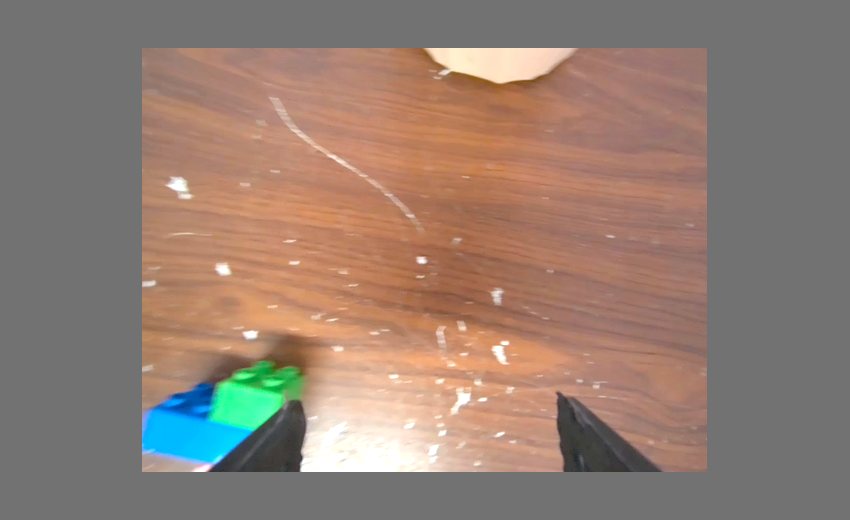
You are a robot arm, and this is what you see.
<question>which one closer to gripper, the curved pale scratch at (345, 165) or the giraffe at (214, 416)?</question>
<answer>the giraffe</answer>
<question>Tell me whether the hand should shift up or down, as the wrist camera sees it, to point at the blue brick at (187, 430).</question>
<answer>down</answer>
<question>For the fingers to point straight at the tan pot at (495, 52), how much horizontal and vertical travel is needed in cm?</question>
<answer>right 4.4 cm, up 12.7 cm</answer>
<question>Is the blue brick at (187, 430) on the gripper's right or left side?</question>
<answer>left</answer>
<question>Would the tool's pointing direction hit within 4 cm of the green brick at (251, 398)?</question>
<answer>no</answer>
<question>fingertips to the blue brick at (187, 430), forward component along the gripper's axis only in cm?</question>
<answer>2.4 cm</answer>
